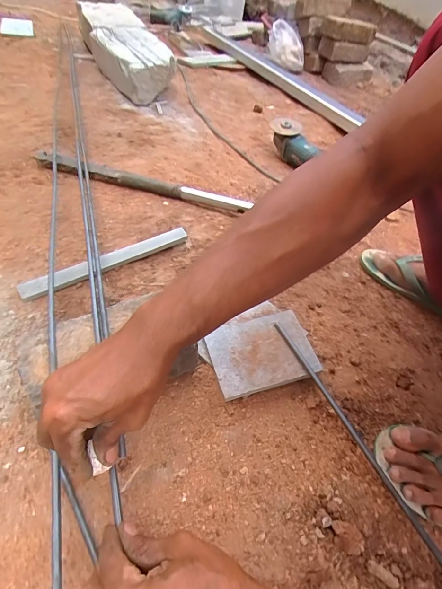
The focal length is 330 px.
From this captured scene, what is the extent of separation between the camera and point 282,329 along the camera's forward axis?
0.516 m

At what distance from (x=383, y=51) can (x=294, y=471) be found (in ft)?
9.046

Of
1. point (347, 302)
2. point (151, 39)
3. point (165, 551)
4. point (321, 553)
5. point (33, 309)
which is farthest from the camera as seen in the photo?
point (151, 39)

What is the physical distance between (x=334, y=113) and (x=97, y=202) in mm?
998

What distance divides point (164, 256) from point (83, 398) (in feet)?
1.373

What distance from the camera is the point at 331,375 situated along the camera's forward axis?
0.494m

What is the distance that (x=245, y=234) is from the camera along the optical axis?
281mm

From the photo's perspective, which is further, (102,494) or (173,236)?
(173,236)

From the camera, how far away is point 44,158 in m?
0.755

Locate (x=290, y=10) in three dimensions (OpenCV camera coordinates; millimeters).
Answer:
(313, -1254, 1612)

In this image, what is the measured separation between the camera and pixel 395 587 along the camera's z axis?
1.046 feet

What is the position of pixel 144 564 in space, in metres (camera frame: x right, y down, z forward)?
(-0.063, 0.221, 0.250)

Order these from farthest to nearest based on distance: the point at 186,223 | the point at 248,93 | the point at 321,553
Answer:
the point at 248,93
the point at 186,223
the point at 321,553

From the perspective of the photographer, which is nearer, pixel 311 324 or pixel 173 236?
pixel 311 324

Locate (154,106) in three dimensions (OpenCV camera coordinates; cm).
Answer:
(-20.2, -56.4, 107.5)

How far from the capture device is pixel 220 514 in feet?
1.181

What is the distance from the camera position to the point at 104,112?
1.023 m

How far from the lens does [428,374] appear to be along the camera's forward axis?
494 millimetres

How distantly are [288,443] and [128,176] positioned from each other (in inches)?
24.81

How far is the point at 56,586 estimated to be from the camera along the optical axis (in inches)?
9.88

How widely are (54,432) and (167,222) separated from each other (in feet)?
1.695

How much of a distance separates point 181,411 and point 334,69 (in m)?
1.618

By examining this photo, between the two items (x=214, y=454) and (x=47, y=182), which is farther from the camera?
(x=47, y=182)
